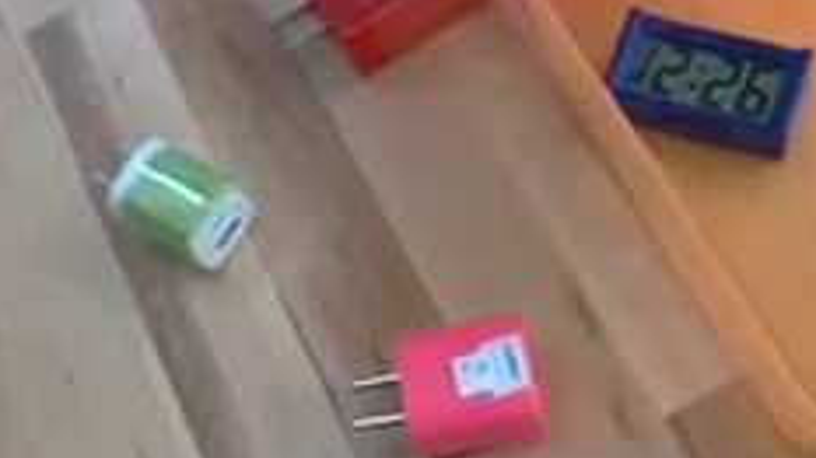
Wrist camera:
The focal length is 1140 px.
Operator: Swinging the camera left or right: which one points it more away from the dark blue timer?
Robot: Left
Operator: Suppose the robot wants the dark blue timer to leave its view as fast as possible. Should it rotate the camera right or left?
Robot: Left
